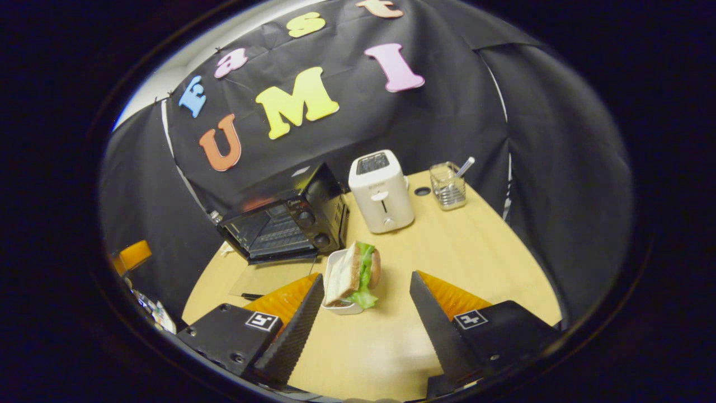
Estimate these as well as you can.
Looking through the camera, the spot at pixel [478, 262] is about 26.3 cm away.
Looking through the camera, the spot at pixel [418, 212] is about 45.6 cm away.
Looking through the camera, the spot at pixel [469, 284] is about 23.6 cm away.
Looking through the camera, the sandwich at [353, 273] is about 22.3 cm away.
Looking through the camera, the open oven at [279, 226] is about 55.1 cm away.
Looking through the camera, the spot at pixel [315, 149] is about 73.3 cm away.
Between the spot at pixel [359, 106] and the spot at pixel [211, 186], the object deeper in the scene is the spot at pixel [211, 186].
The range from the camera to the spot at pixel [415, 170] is 72.7 cm.
